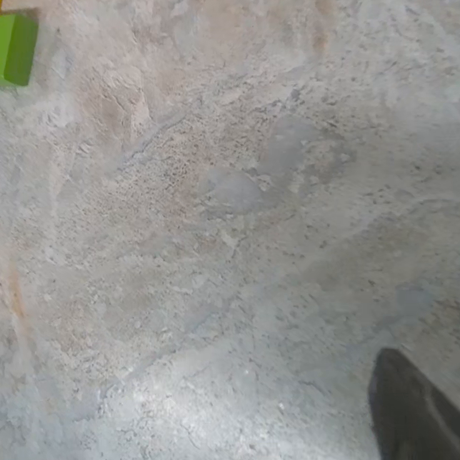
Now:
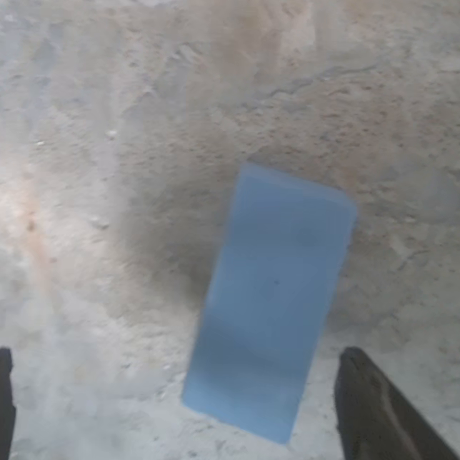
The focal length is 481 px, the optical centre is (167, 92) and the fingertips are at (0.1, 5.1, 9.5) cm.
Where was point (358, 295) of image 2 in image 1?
[211, 286]
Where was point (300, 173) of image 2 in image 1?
[157, 204]
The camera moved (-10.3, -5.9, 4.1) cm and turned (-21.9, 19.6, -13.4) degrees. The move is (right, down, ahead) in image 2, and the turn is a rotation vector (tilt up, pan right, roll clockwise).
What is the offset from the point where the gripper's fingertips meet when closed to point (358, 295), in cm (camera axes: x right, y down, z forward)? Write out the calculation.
Same point in image 1: (211, 286)
Lens distortion: small
Corrected for the turn = (211, 286) rotated by (21.9, -19.6, 13.4) degrees = (22, 81)
Parallax in x = 22 - 358 = -336 px
Pixels from centre = 22 - 167 = -145 px
Depth = (focal length * move right - pixels from centre * move ahead) / parallax = (481 * (-10.3) - (-145) * 4.1) / (-336) = (-4954.3 - (-594.5)) / (-336) = -4359.8 / (-336) = 13.0 cm
Right of the camera ~ 5.2 cm
Down from the camera ~ 5.1 cm
From the fingertips = (right, down, depth) - fingertips = (5.2, 5.1, 13.0) - (0.1, 5.1, 9.5) = (5.1, 0.0, 3.5) cm
If I closed now, would that point be between the fingertips? no
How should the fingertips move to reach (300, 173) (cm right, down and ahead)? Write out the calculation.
Same point in image 1: (157, 204)
Lens distortion: small
Corrected for the turn = (157, 204) rotated by (21.9, -19.6, 13.4) degrees = (-20, -8)
Parallax in x = -20 - 300 = -320 px
Pixels from centre = -20 - 167 = -187 px
Depth = (focal length * move right - pixels from centre * move ahead) / parallax = (481 * (-10.3) - (-187) * 4.1) / (-320) = (-4954.3 - (-766.7)) / (-320) = -4187.6 / (-320) = 13.1 cm
Right of the camera = (x - centre x) * depth / focal length = (300 - 167) * 13.1 / 481 = 3.6 cm
Down from the camera = (y - centre y) * depth / focal length = (173 - 92) * 13.1 / 481 = 2.2 cm
From the fingertips = (right, down, depth) - fingertips = (3.6, 2.2, 13.1) - (0.1, 5.1, 9.5) = (3.5, -2.9, 3.6) cm
If I closed now, would that point be between the fingertips? no
